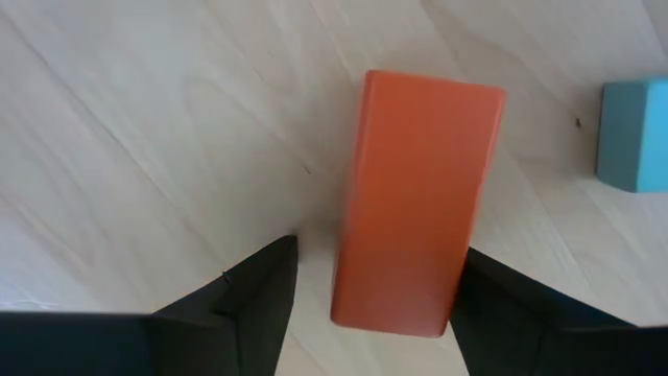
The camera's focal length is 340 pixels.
How much higher or lower than the tool line is the teal block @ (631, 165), as seen by the wrist camera, in centimetres? A rough figure will do.
It's 3 centimetres up.

Find the left/right offset of the teal block relative to the tips of the gripper. (in centimetres) A rough figure will do.
Best guess: 7 centimetres to the right.

